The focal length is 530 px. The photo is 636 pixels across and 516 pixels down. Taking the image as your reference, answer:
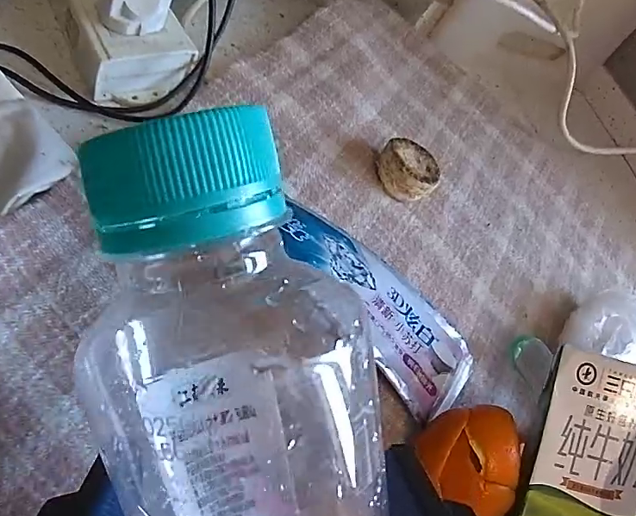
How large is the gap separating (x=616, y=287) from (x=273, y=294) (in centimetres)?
38.1

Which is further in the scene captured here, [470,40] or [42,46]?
[470,40]

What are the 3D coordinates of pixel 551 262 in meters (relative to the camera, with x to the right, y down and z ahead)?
(0.160, -0.001, 0.339)

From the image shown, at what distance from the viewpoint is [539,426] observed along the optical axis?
0.20 m

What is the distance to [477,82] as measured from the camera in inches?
15.80

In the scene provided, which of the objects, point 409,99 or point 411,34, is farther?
point 411,34

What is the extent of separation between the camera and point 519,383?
271 mm

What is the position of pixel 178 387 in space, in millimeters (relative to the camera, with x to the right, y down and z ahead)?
(-20, 18, 72)

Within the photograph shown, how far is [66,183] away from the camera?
0.669ft

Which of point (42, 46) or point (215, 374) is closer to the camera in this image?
point (215, 374)

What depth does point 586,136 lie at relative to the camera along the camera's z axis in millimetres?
506

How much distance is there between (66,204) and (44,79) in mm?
83

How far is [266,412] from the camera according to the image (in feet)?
0.24

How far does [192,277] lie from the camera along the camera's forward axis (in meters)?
0.08

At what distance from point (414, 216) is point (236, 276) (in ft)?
0.73

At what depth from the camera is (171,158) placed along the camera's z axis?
0.243 feet

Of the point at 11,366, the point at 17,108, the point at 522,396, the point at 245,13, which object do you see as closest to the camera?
the point at 11,366

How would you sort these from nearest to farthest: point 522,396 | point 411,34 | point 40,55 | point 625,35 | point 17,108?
1. point 17,108
2. point 40,55
3. point 522,396
4. point 411,34
5. point 625,35

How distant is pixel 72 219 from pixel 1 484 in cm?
10.8

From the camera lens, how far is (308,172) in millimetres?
270

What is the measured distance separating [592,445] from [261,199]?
18.6 cm

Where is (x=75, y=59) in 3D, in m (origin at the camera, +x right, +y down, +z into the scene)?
(-0.122, -0.107, 0.243)

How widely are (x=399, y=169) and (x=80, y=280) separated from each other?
16.9cm
